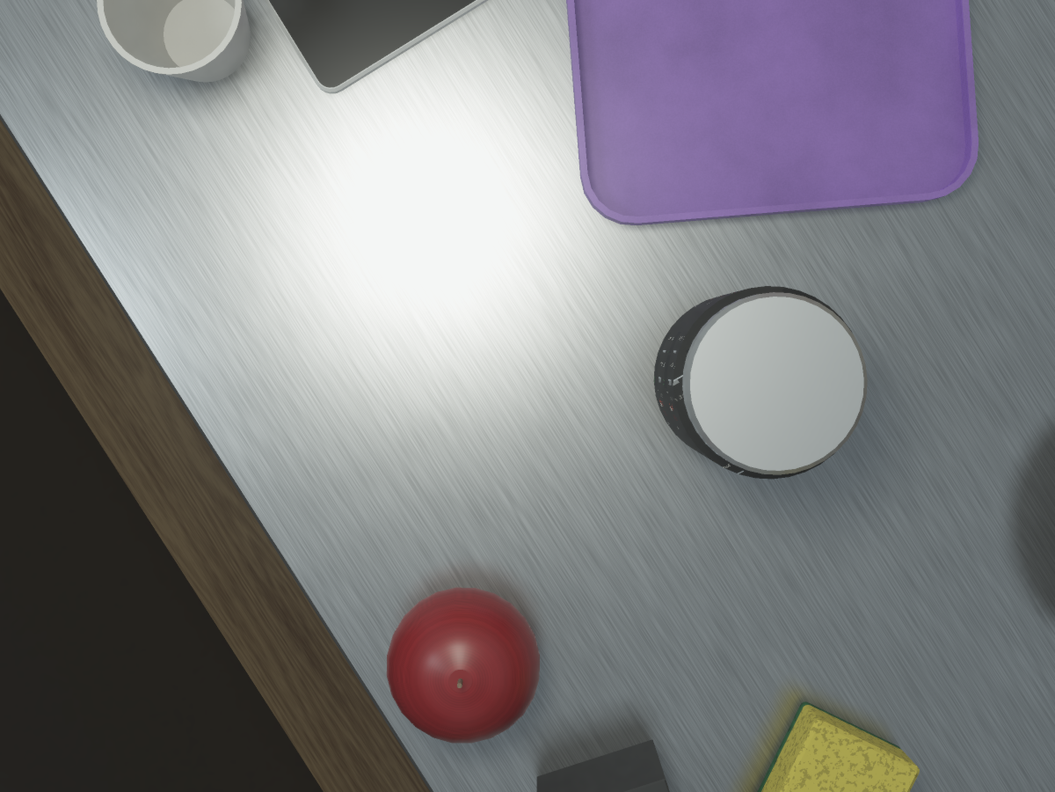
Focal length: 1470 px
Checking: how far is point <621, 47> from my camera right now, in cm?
78.0 centimetres
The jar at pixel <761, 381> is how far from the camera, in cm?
66.1 centimetres
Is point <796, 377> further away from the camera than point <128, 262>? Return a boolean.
false
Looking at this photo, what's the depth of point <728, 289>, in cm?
78.8 centimetres
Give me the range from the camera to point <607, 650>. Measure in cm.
79.4 centimetres
